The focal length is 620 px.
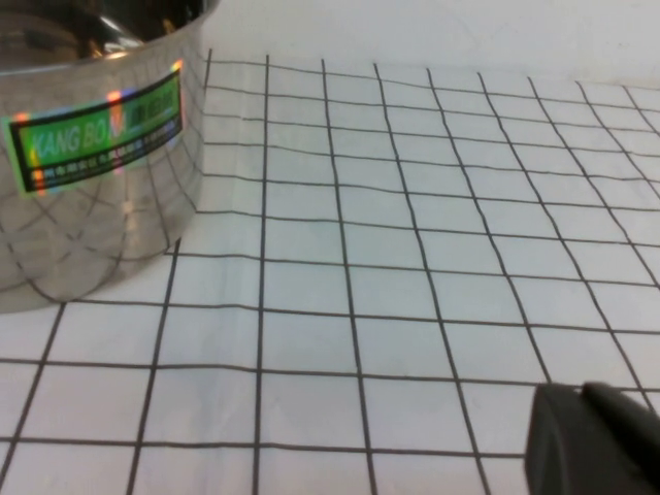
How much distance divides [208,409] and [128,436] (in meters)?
0.03

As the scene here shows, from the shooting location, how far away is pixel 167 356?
292mm

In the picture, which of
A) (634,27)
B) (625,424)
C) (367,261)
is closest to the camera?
(625,424)

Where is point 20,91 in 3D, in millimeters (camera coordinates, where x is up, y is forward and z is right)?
(58, 217, -106)

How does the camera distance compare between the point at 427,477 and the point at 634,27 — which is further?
the point at 634,27

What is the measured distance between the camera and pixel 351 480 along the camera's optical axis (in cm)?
26.3

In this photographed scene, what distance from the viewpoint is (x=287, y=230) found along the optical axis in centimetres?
37.0

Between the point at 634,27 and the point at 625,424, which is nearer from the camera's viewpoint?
the point at 625,424

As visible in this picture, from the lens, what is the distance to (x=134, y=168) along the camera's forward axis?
28.8cm

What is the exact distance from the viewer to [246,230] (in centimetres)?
36.5

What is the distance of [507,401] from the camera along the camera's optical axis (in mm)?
311

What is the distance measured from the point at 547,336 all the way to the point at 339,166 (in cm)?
17.6

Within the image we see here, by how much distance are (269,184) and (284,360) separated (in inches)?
5.59

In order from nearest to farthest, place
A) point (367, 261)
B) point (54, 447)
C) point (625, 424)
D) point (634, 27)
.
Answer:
point (625, 424) < point (54, 447) < point (367, 261) < point (634, 27)

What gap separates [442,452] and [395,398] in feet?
0.10

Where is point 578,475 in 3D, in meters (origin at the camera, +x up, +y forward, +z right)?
(-0.029, 0.086, 0.034)

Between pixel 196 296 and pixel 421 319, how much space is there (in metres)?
0.12

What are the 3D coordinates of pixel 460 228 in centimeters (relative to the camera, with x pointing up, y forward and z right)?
(2.1, 39.8, 8.4)

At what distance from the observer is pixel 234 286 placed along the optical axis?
331 millimetres

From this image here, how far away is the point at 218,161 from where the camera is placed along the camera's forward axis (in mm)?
413

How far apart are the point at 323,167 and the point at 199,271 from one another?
0.13 meters

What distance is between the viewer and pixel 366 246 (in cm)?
37.1

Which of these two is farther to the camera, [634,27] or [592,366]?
[634,27]
